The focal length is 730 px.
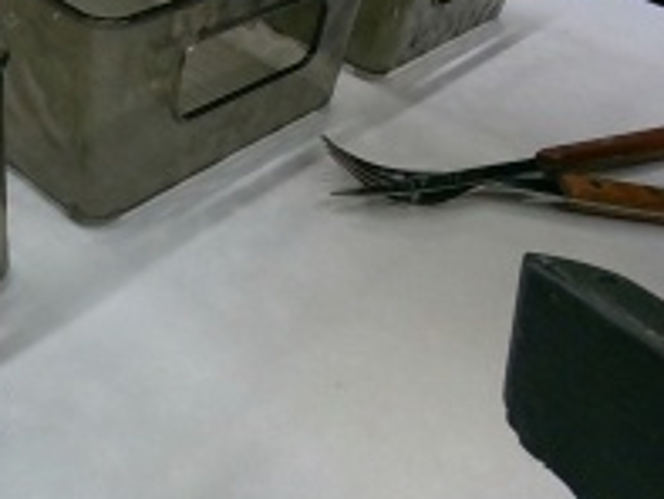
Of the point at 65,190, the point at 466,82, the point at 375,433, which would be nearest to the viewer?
the point at 375,433

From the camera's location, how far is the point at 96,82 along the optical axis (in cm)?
20.7

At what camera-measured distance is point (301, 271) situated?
0.256 metres

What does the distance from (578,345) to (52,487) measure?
0.135 meters

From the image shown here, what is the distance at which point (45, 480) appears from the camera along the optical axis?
172 mm

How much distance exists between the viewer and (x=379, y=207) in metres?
0.295

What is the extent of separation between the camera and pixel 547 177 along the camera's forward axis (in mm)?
324

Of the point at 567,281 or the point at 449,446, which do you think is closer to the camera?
the point at 567,281

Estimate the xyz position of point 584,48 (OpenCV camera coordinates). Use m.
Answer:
(0.145, -0.118, 0.463)

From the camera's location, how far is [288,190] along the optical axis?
28.9 cm

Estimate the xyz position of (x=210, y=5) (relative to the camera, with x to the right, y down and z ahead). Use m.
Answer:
(-0.038, -0.077, 0.226)

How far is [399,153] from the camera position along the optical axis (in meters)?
0.329

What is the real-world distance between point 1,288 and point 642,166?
0.292m

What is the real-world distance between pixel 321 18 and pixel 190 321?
0.454 feet

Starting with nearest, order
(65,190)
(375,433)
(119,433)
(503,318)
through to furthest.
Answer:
(119,433), (375,433), (65,190), (503,318)

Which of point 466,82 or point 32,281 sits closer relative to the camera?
point 32,281

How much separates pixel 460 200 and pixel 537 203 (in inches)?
1.35

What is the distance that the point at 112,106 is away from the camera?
0.217m

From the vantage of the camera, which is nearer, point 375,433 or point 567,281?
point 567,281

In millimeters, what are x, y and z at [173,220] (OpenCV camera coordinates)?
(-57, -10, 259)

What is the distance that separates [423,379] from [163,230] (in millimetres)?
100

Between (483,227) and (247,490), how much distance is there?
15.6 cm

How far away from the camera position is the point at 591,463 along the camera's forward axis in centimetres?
9.1
